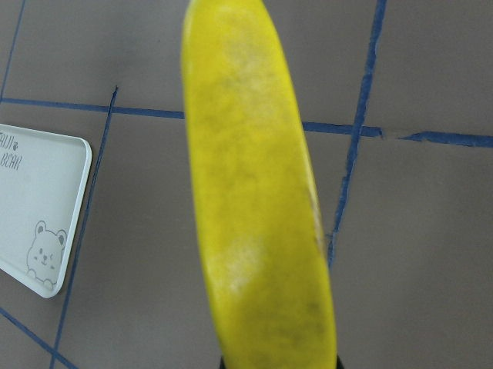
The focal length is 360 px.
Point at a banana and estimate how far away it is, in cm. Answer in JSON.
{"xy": [260, 232], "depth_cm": 10.0}
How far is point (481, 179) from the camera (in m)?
0.299
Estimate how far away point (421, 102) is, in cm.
33.1
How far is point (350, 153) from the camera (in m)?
0.359
